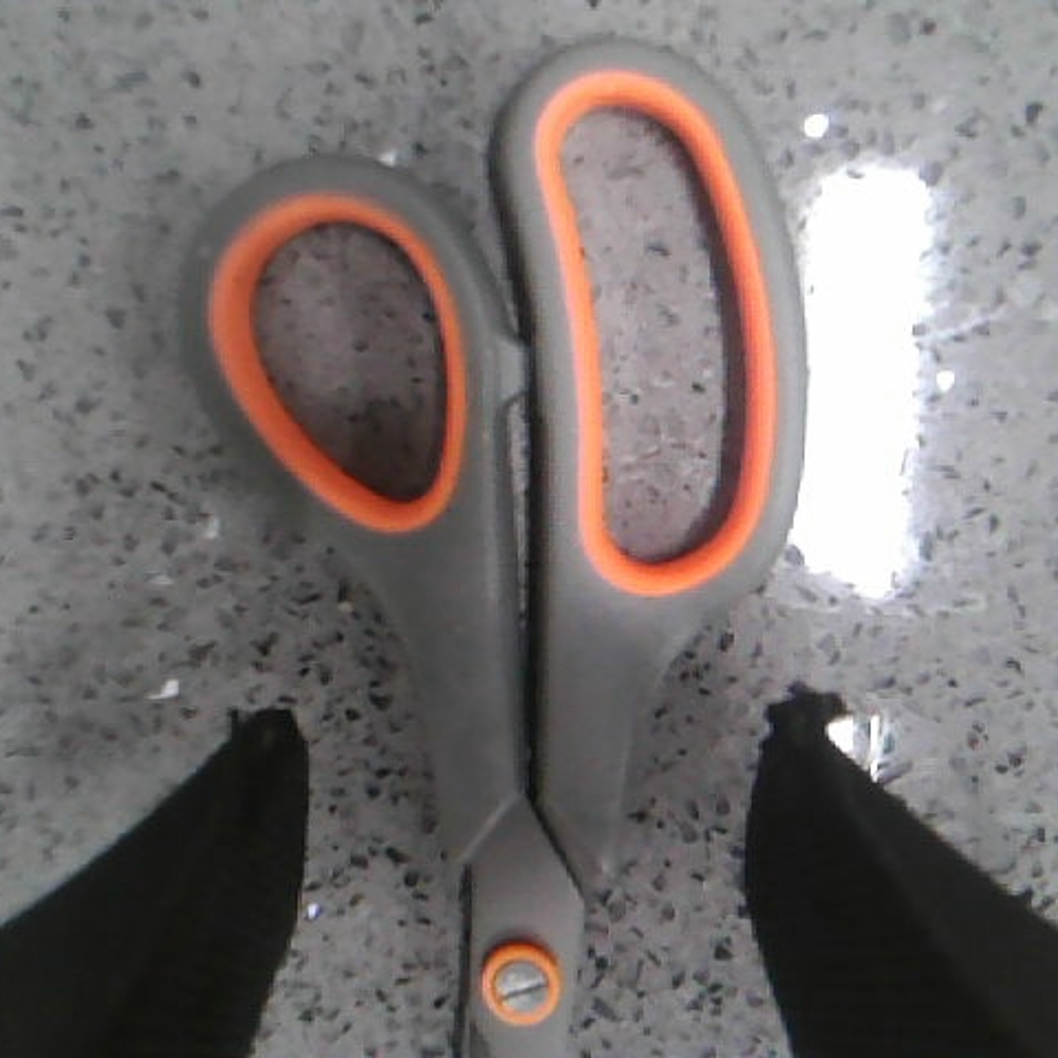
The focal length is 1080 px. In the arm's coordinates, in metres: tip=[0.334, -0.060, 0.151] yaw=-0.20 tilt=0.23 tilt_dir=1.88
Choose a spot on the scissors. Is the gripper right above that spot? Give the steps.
Scissors: pixel (534, 710)
Going straight down, the gripper lands at: (548, 706)
Offset right in the picture ≈ -0.002 m
Offset up in the picture ≈ -0.001 m
Picture right, in the arm's axes = (cos(yaw), sin(yaw)) = (cos(-0.20), sin(-0.20)) = (0.980, -0.199)
Picture up, in the arm's axes = (-sin(yaw), cos(yaw)) = (0.199, 0.980)
Move = offset right * picture right + offset up * picture up = -0.002 * (0.980, -0.199) + (-0.001) * (0.199, 0.980) = (-0.002, -0.001) m
Target = tip + move = (0.334, -0.060) + (-0.002, -0.001) = (0.332, -0.061) m
Distance to move = sqrt((-0.002)^2 + (-0.001)^2) = 0.002 m
Lined up (within 0.02 m)? 0.002 < 0.02, so yes
